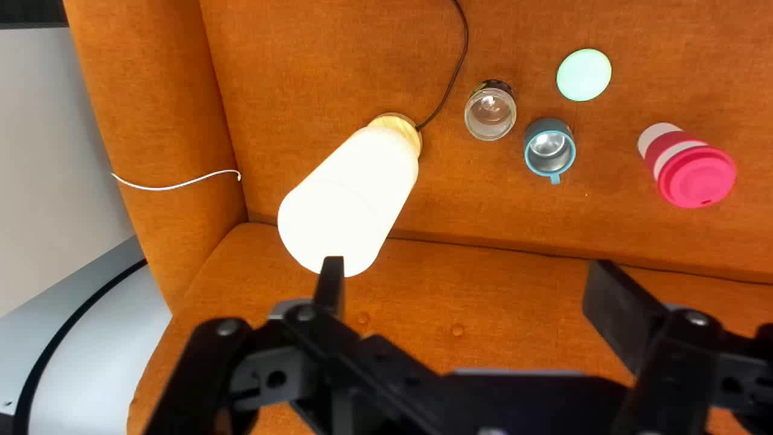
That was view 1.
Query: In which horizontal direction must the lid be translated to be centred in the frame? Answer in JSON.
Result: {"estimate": "left"}
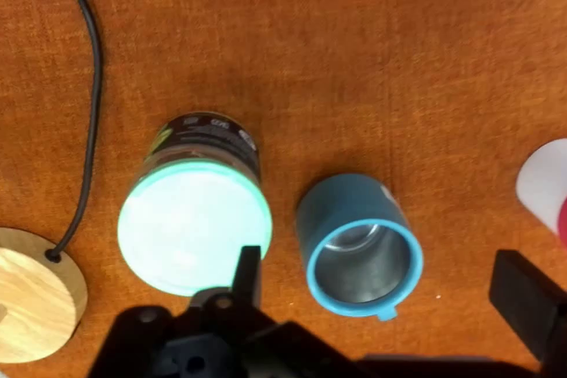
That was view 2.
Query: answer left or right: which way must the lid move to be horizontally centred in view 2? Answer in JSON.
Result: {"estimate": "right"}
